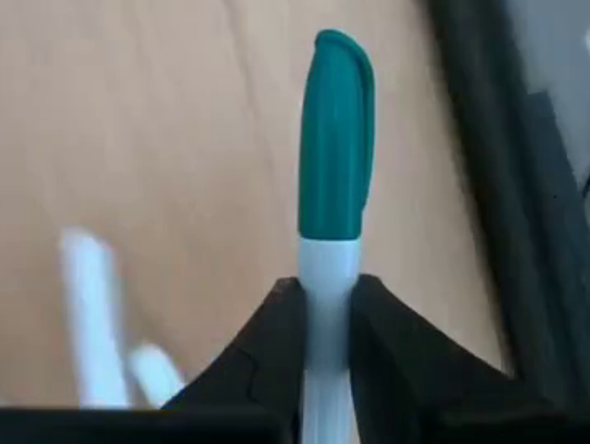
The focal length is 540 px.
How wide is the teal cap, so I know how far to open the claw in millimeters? The physical width of the teal cap comes out to 13 millimetres.
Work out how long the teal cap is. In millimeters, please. The real-world length of the teal cap comes to approximately 36 millimetres.
